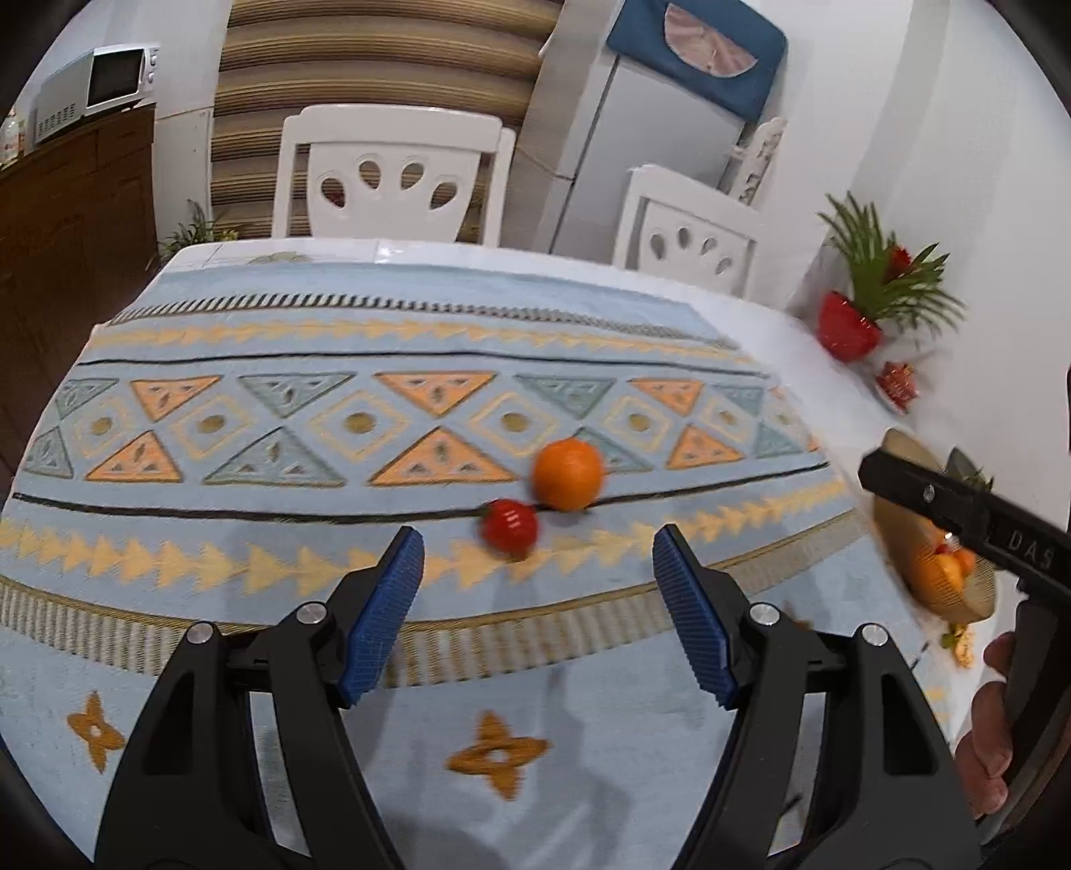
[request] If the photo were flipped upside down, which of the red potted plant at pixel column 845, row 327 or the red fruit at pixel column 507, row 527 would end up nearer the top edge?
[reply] the red fruit
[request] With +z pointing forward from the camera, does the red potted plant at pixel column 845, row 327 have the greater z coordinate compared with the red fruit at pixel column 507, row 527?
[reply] yes
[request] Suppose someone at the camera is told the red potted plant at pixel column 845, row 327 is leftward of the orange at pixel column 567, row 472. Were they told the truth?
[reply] no
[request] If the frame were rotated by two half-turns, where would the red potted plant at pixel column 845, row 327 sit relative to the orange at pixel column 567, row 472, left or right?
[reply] right
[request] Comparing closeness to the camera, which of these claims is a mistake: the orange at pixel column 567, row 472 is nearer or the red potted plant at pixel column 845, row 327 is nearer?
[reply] the red potted plant is nearer
